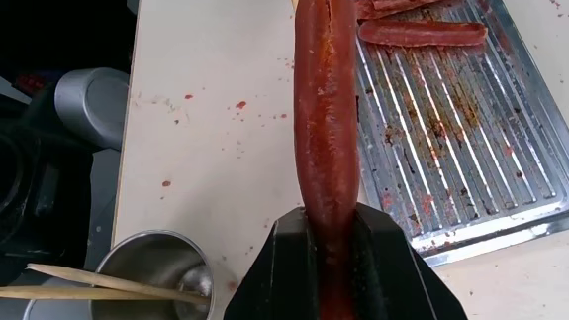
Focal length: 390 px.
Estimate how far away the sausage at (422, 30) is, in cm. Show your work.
Real size ≈ 1.7 cm
Opposite edges: (422, 21), (422, 46)
Size in the image = 46 - 21 = 25 px
Distance = focal length * real size / size in the image = 390 * 1.7 / 25 = 26.5 cm
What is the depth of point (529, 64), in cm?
27.0
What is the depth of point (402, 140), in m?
0.27
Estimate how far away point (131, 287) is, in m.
0.21
